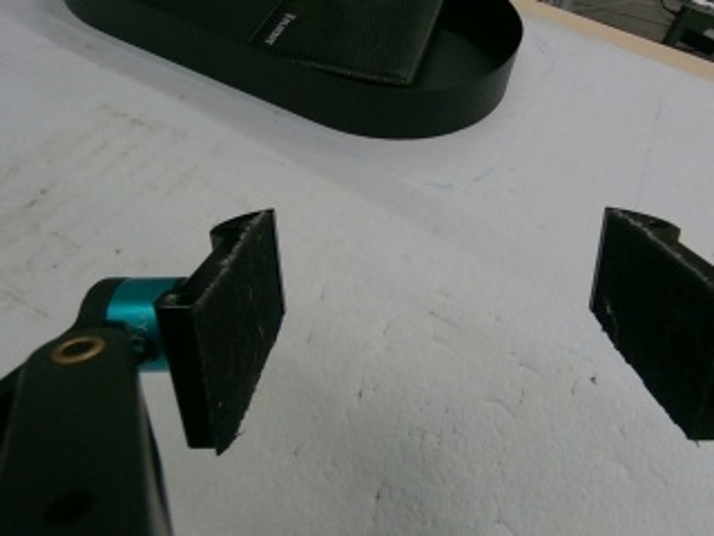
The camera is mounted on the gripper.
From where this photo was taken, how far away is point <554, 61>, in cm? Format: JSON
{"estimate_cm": 30.0}

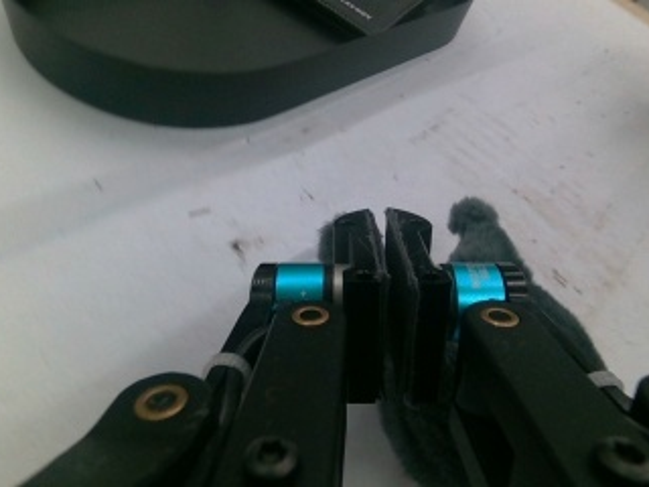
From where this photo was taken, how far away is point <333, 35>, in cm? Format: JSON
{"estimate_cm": 26.5}

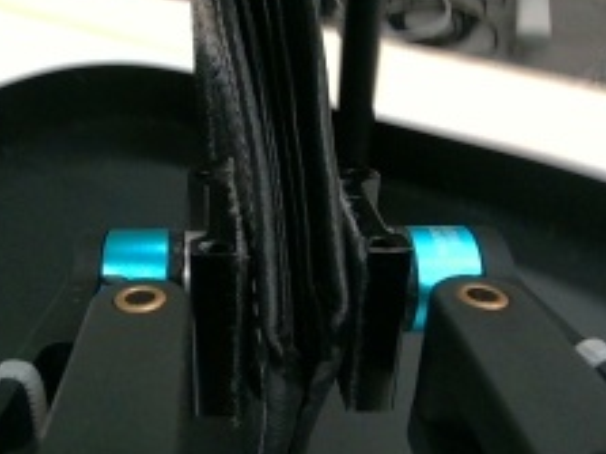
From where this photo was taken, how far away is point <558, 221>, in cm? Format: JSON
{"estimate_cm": 20.2}

